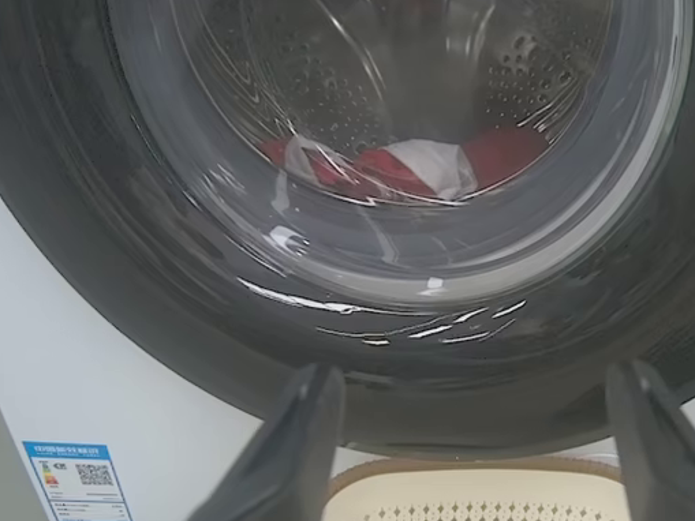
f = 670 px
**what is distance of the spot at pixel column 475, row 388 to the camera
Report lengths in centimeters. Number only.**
43.2

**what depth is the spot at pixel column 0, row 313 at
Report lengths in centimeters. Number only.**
53.9

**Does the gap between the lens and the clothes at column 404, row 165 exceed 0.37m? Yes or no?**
Yes

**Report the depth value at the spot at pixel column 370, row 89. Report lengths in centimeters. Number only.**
50.3

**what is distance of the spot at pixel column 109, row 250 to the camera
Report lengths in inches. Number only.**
17.8

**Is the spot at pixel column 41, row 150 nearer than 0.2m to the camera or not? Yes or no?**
No

